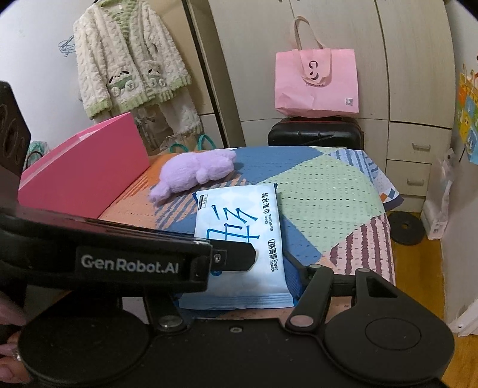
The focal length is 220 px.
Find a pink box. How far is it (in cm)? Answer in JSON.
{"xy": [82, 175], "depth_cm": 25.0}
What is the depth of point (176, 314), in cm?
6.1
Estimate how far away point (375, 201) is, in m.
0.193
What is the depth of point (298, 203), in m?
0.208
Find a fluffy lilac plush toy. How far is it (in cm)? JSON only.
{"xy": [190, 169], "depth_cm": 25.8}
